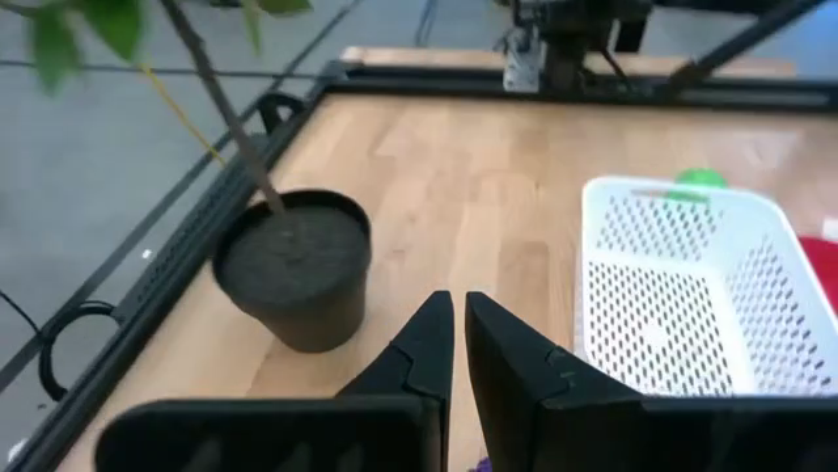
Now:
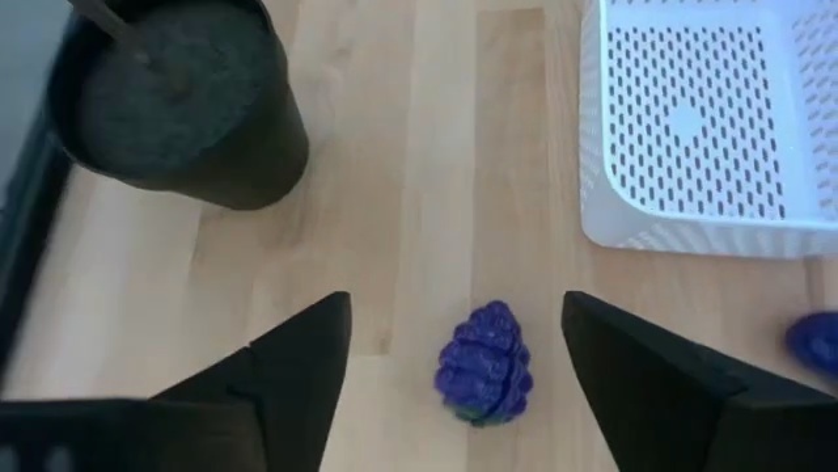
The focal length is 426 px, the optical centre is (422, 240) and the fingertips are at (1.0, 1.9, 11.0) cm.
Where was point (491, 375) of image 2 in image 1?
out of view
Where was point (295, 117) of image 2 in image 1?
[364, 291]
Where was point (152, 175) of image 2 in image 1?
[264, 307]
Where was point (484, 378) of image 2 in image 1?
out of view
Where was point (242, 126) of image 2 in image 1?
[336, 287]
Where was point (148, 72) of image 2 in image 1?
[286, 243]
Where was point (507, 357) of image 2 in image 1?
out of view
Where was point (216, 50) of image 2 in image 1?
[328, 237]
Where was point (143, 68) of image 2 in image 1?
[284, 240]
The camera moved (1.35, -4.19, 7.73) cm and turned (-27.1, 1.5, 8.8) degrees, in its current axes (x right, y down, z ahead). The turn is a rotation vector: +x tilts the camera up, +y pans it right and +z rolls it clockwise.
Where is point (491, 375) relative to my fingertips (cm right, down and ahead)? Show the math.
Match in image 1: out of view, so can't triangulate
Depth: about 20.2 cm
Right of the camera = (x - centre x) * depth / focal length = (491 - 422) * 20.2 / 426 = 3.3 cm
Down from the camera = (y - centre y) * depth / focal length = (375 - 240) * 20.2 / 426 = 6.4 cm
From the fingertips = (right, down, depth) - fingertips = (3.3, 6.4, 20.2) - (1.0, 1.9, 11.0) = (2.3, 4.5, 9.2) cm
If I closed now, would that point be between the fingertips? no
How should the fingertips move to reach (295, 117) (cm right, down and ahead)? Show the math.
Match in image 1: (364, 291)
Lens distortion: small
Without the rotation = (364, 291) rotated by (27.1, -1.5, -8.8) degrees = (342, 93)
Parallax in x = 342 - 295 = 47 px
Pixels from centre = 342 - 422 = -80 px
Depth = (focal length * move right - pixels from centre * move ahead) / parallax = (426 * 1.35 - (-80) * 7.73) / 47 = (575.1 - (-618.4)) / 47 = 1193.5 / 47 = 25.4 cm
Right of the camera = (x - centre x) * depth / focal length = (295 - 422) * 25.4 / 426 = -7.6 cm
Down from the camera = (y - centre y) * depth / focal length = (117 - 240) * 25.4 / 426 = -7.3 cm
From the fingertips = (right, down, depth) - fingertips = (-7.6, -7.3, 25.4) - (1.0, 1.9, 11.0) = (-8.6, -9.2, 14.4) cm
If I closed now, would that point be between the fingertips? no
